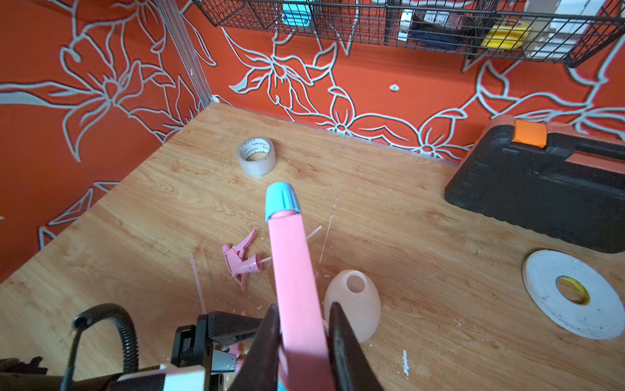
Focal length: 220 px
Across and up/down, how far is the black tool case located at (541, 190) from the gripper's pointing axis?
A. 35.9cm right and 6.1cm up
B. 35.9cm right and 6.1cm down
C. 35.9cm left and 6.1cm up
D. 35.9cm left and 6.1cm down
B.
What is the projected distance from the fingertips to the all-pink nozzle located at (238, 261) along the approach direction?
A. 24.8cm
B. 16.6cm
A.
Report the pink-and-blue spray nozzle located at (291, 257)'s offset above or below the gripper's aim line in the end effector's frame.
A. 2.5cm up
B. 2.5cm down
A.
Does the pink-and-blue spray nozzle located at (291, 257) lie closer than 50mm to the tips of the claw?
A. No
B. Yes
B.
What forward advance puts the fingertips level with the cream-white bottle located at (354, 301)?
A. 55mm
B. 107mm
B.
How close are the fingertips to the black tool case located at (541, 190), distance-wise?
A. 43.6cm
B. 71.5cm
A.
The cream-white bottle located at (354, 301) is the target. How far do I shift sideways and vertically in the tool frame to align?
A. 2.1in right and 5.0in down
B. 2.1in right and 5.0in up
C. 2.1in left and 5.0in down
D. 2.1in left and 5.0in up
A.
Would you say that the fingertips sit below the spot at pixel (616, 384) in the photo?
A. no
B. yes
A.
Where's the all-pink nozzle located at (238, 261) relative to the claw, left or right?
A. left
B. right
A.
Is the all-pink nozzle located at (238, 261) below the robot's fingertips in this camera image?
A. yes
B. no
B.
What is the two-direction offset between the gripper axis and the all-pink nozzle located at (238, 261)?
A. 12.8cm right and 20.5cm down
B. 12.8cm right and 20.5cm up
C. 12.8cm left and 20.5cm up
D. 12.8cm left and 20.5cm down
D.
